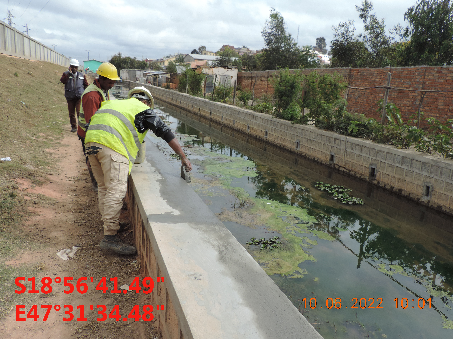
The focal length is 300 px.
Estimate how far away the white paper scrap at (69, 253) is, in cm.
288.5
